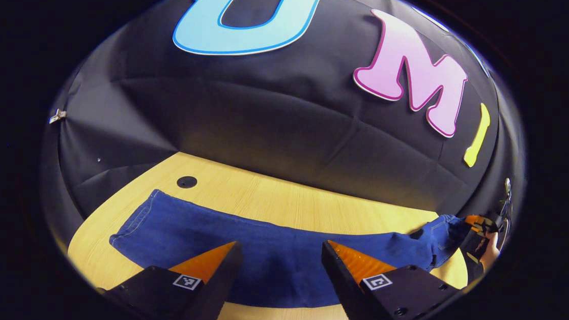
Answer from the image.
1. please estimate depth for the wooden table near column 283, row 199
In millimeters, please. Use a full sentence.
The distance from the camera to the wooden table near column 283, row 199 is 370 millimeters.
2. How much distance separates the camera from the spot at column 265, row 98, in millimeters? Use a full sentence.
The distance between the camera and the spot at column 265, row 98 comes out to 297 millimeters.
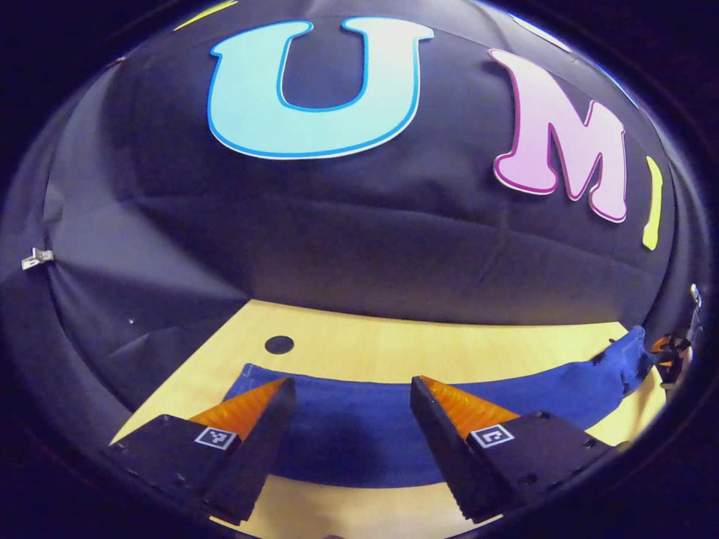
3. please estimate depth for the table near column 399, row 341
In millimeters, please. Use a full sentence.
The distance from the camera to the table near column 399, row 341 is 394 millimeters.
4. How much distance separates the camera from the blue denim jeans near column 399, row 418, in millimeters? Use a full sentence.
The distance between the camera and the blue denim jeans near column 399, row 418 comes out to 239 millimeters.
